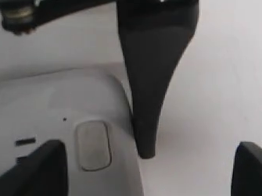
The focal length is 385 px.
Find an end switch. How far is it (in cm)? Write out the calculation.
Pixel: (93, 146)
Edges: (89, 121), (96, 170)
Apparent size = √((96 - 89)² + (170 - 121)²) = 49 px
True size ≈ 1.9 cm
Distance from the camera = focal length × true size / apparent size = 385 × 1.9 / 49 = 14.9 cm
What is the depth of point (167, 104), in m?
0.183
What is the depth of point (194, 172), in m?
0.173
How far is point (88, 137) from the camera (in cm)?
15.1
